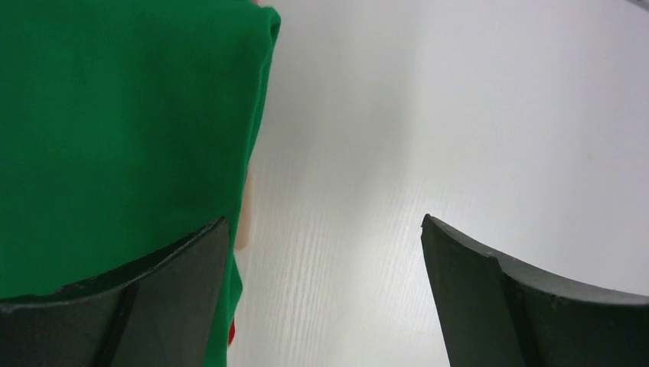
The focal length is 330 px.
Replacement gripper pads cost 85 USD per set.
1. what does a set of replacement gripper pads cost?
A set costs 85 USD.
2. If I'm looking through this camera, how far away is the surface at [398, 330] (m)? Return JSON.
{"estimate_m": 0.272}
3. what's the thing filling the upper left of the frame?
Green cloth
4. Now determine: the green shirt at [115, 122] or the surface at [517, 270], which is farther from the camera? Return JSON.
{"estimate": "green shirt at [115, 122]"}
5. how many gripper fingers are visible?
Two
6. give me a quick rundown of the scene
A piece of green fabric lies on the left side of a plain white surface, with small bits of tan and red showing at its edge. Two dark gripper fingers reach in from the bottom corners. The right side of the surface is mostly empty.
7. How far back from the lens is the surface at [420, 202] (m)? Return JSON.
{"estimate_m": 0.258}
